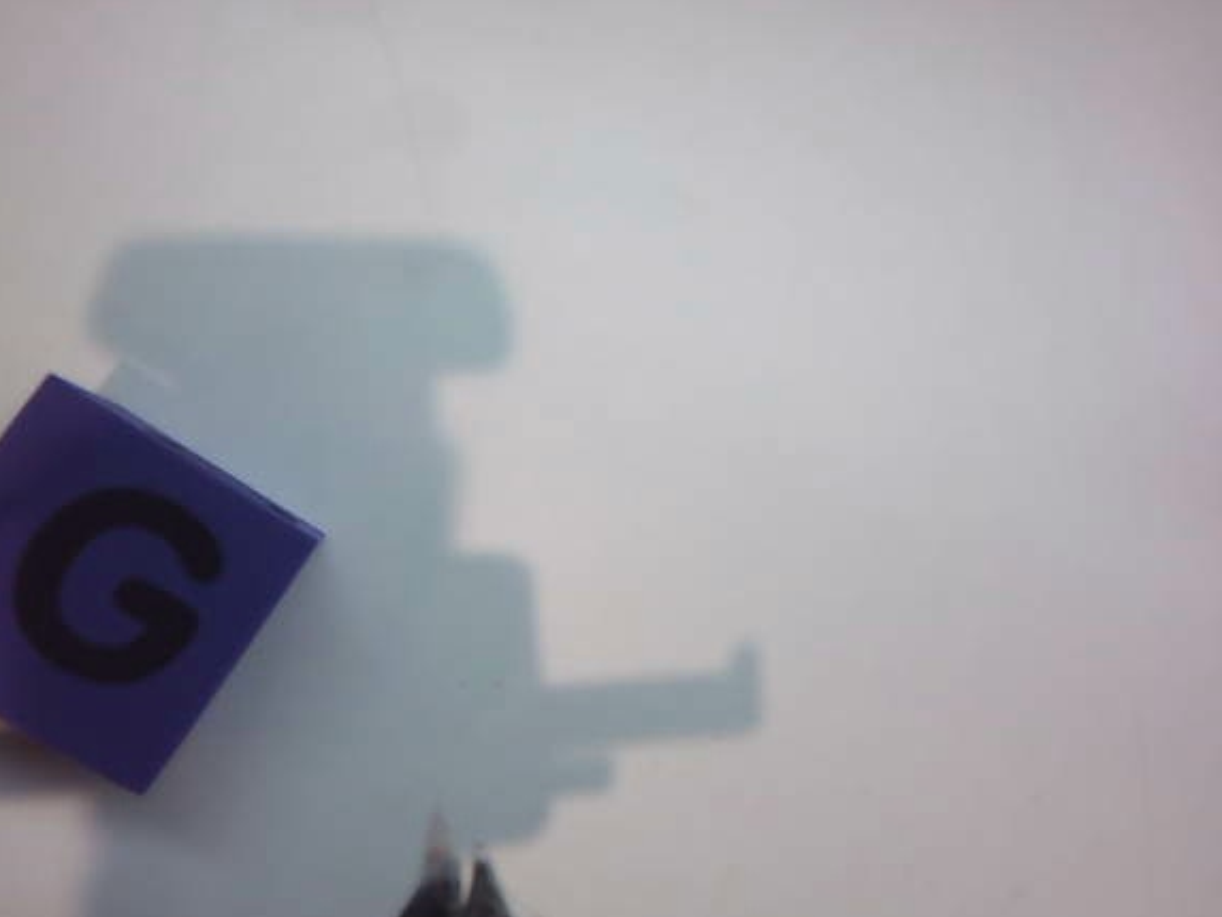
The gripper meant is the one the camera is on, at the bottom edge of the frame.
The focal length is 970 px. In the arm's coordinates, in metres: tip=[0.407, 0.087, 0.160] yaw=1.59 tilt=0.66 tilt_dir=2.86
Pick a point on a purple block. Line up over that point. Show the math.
Purple block: at (101, 574)
Going straight down, the gripper lands at: (394, 705)
Gap right in the image ≈ -0.050 m
Gap up in the image ≈ 0.028 m
Image right, in the arm's axes = (cos(yaw), sin(yaw)) = (cos(1.59), sin(1.59)) = (-0.019, 1.000)
Image up, in the arm's axes = (-sin(yaw), cos(yaw)) = (-1.000, -0.019)
Move = gap right × image right + gap up × image up = -0.050 × (-0.019, 1.000) + 0.028 × (-1.000, -0.019) = (-0.027, -0.051) m
Goal = tip + move = (0.407, 0.087) + (-0.027, -0.051) = (0.380, 0.036) m
Distance to move = √((-0.027)² + (-0.051)²) = 0.058 m
Lined up before moving (within 0.02 m)? 0.058 ≥ 0.02, so no
